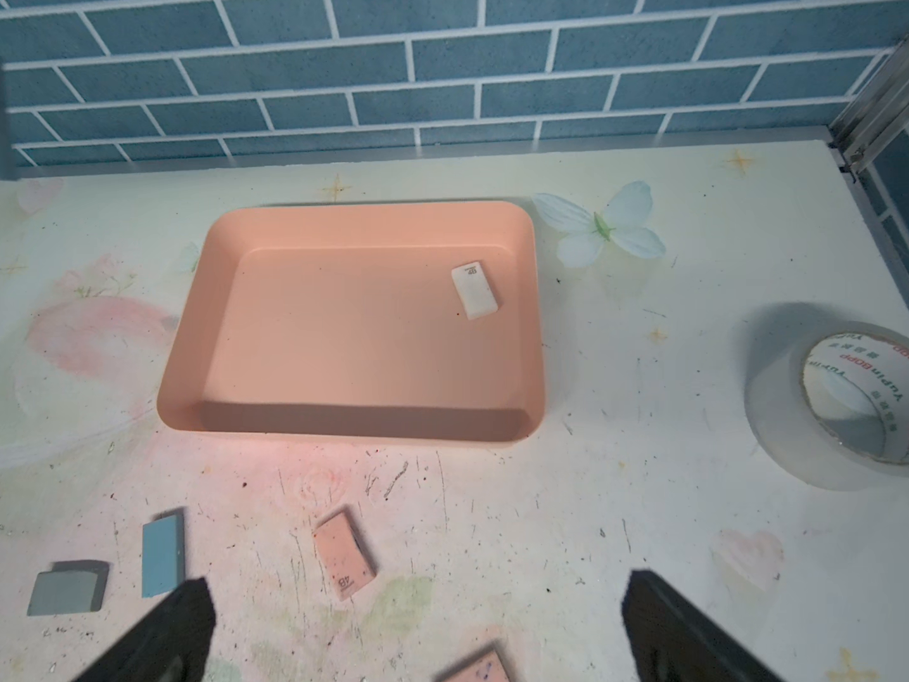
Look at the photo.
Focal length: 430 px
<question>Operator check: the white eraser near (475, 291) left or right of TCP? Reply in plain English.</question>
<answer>Right, as far as I can tell.</answer>
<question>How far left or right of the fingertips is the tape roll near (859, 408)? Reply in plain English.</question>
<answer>From here, 0.313 meters right.</answer>
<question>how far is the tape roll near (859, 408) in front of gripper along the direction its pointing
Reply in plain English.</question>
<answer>Looks like 0.187 meters.</answer>
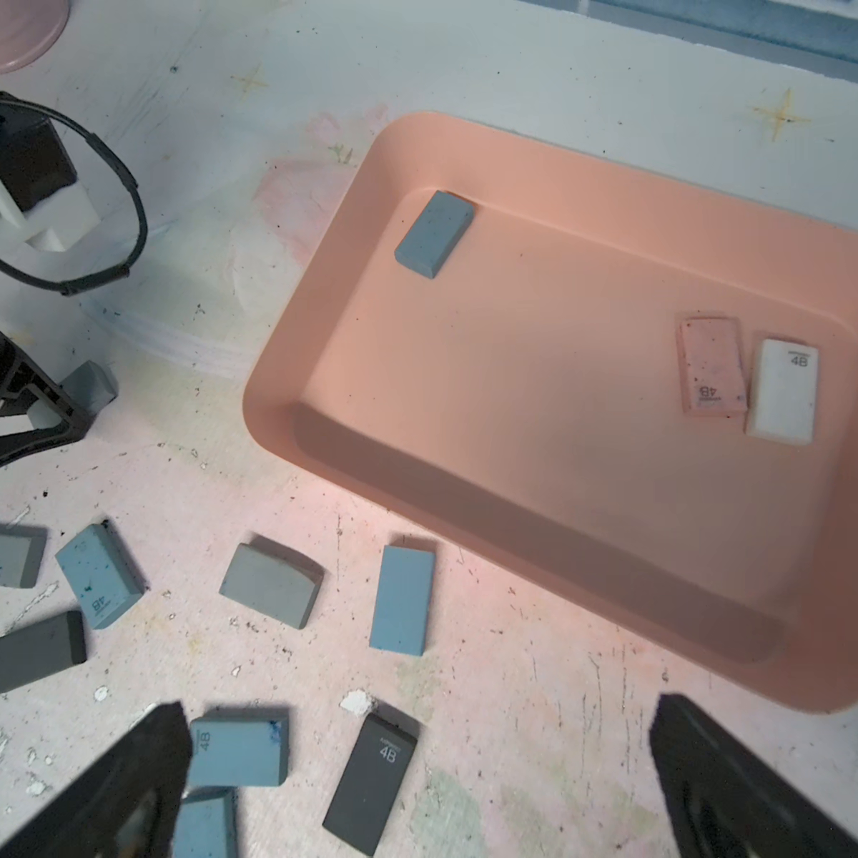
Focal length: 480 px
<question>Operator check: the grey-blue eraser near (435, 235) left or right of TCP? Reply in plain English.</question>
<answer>Right, as far as I can tell.</answer>
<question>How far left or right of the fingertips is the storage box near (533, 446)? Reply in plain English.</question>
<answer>From here, 0.063 meters right.</answer>
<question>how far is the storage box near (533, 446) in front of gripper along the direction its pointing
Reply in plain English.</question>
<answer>Looks like 0.157 meters.</answer>
